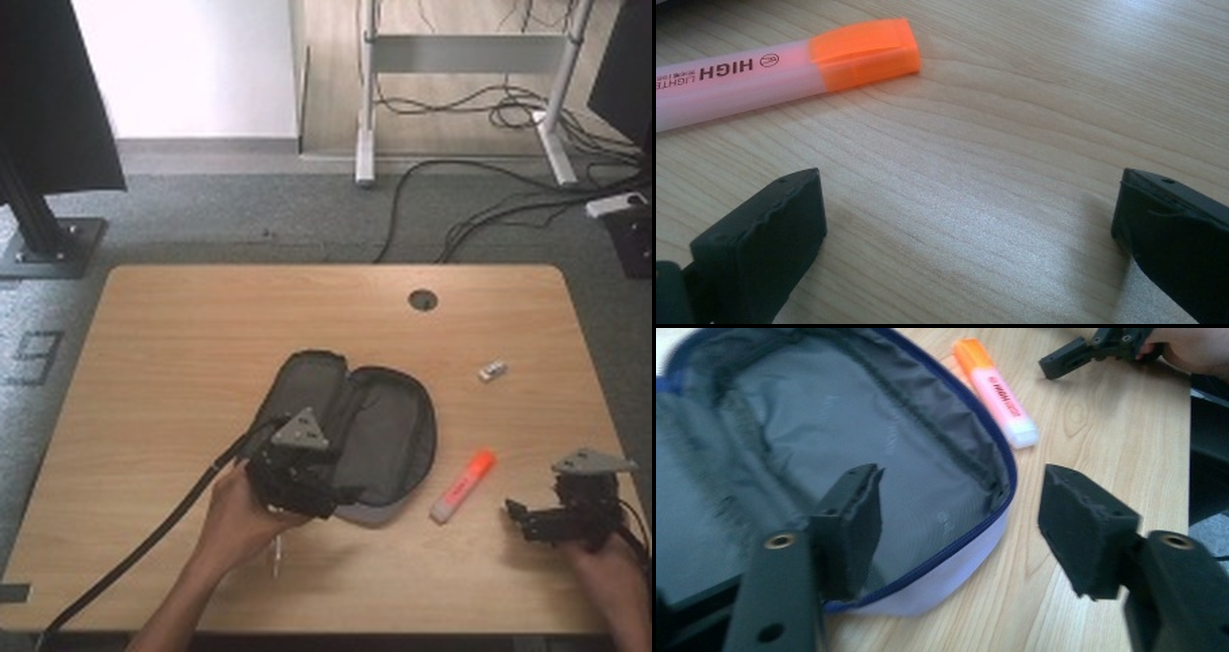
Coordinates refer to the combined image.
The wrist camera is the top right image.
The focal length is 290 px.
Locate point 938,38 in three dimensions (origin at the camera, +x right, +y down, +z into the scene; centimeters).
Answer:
(-0.2, -5.8, 13.7)

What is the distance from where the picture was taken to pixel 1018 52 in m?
0.13

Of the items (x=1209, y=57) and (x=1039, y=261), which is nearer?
(x=1039, y=261)

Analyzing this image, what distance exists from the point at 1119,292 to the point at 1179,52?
0.11 m

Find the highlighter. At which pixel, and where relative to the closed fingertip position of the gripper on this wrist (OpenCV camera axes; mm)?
[783,63], offset (-69, -44, -1)

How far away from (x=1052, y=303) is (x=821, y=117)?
105mm

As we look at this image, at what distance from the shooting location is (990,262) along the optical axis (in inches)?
3.65

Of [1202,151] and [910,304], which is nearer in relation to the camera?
[910,304]

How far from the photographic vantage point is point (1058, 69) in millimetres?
128

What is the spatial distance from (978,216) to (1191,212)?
0.183 feet

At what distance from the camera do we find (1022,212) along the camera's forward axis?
0.327 feet

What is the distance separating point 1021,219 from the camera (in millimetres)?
99

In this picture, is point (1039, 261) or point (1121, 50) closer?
point (1039, 261)

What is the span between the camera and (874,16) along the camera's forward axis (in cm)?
14.4

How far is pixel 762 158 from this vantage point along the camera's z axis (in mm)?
109

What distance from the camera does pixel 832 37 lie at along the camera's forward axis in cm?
11.7

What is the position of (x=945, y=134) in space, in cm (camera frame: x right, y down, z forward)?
(0.2, -1.0, 11.3)
